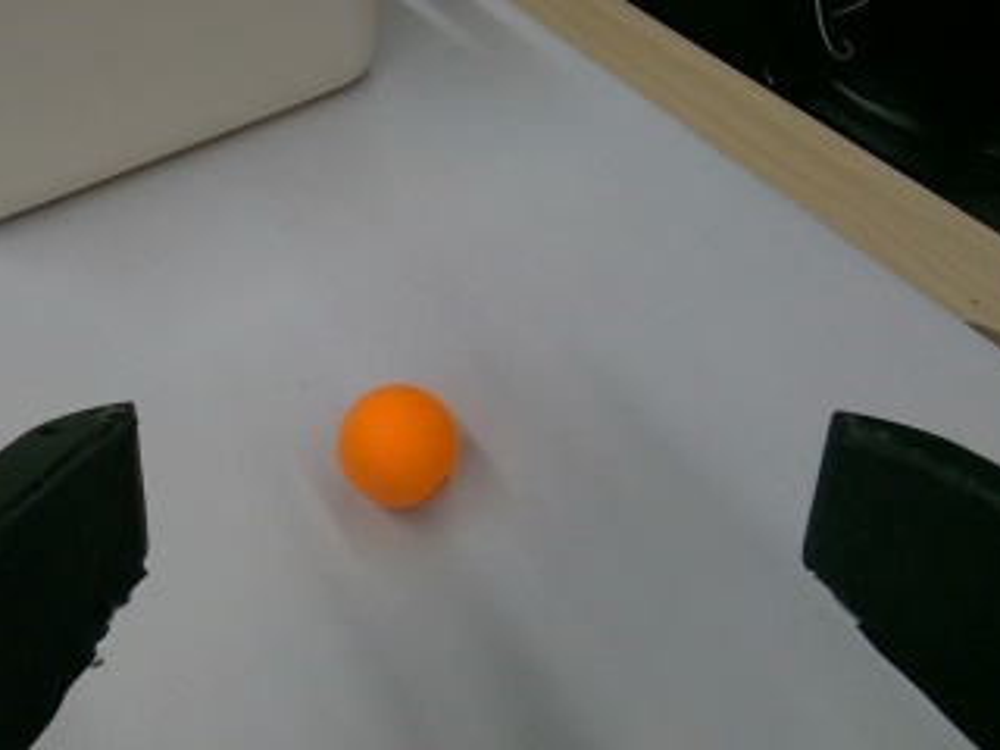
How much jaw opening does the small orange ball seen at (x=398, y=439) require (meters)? ~0.037m.
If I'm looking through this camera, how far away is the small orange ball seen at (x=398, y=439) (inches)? ~8.1in.
